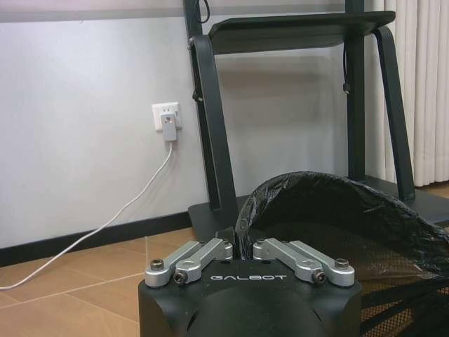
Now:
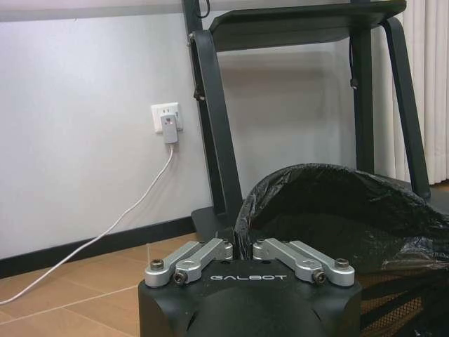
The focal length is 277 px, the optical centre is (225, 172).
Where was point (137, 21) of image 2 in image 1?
[141, 23]
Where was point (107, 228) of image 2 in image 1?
[107, 221]
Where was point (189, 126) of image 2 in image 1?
[188, 124]
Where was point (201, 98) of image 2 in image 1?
[199, 99]
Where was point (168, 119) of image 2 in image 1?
[167, 118]
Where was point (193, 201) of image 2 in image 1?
[190, 197]
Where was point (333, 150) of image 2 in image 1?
[326, 151]
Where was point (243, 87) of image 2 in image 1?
[240, 89]
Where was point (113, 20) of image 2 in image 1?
[117, 22]
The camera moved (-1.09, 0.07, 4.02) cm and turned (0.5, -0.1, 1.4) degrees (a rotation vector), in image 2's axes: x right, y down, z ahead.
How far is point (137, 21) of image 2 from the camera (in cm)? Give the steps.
Match in image 1: (141, 23)
Lens distortion: small
Without the rotation = (141, 23) rotated by (-0.5, 0.1, -1.4) degrees = (138, 28)
Shift in y = 28 - 21 = 7 px, too small to triangulate
Depth ~ 78.2 cm
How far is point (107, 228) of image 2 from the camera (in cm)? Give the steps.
Match in image 1: (107, 221)
Lens distortion: small
Without the rotation = (107, 221) rotated by (-0.5, 0.1, -1.4) degrees = (109, 226)
Shift in x = 109 - 107 = 2 px, too small to triangulate
Depth ~ 86.6 cm
